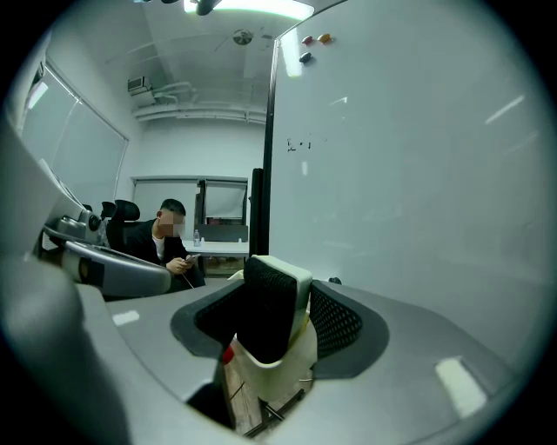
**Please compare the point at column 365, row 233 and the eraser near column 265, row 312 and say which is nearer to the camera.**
The eraser near column 265, row 312.

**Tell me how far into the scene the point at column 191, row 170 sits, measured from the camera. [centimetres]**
179.8 centimetres.

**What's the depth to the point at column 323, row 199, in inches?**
5.8 inches.

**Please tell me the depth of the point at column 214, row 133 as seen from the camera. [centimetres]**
185.5 centimetres.

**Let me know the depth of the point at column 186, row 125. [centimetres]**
171.2 centimetres.

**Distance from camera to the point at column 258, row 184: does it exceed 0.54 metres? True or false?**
False.

